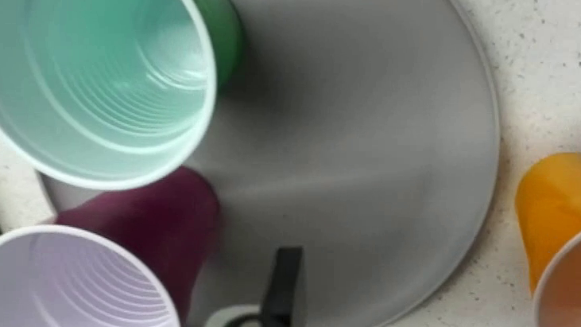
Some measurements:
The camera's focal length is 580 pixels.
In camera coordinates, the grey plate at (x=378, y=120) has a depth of 32.8 centimetres.
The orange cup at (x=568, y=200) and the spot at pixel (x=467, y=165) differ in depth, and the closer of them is the orange cup at (x=568, y=200).
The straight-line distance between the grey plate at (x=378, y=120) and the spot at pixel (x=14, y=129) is 18.1 centimetres.
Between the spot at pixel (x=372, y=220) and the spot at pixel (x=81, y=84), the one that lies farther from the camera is the spot at pixel (x=372, y=220).
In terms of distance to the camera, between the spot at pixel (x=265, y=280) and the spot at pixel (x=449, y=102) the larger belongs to the spot at pixel (x=265, y=280).
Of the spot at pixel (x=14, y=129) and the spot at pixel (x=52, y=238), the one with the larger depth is the spot at pixel (x=52, y=238).
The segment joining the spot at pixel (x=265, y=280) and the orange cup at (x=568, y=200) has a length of 19.4 centimetres.
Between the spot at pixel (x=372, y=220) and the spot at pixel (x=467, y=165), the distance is 6.5 centimetres.
